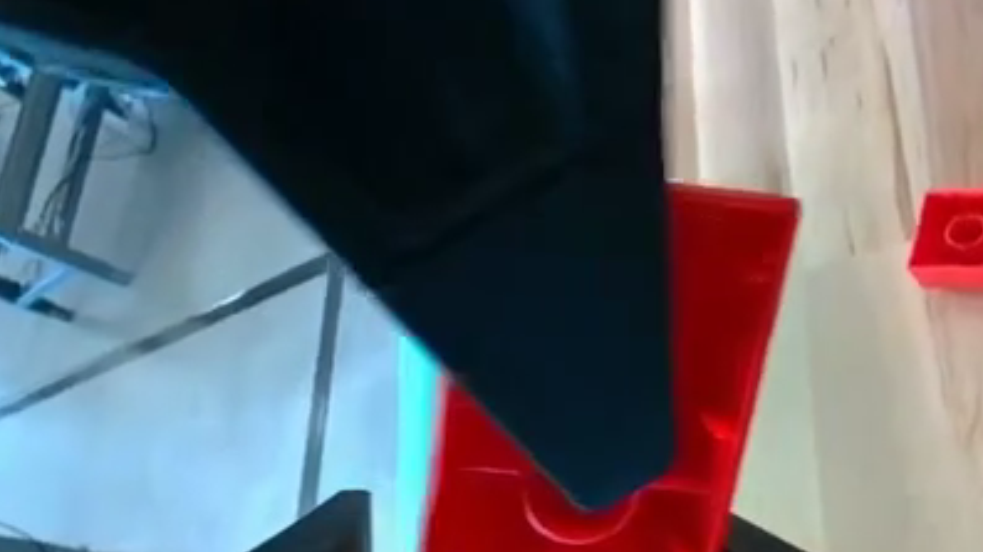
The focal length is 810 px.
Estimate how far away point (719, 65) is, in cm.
40.9
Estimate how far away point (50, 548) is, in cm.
301.6
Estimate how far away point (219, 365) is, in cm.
261.0
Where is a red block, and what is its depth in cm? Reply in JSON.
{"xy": [976, 224], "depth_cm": 28.1}
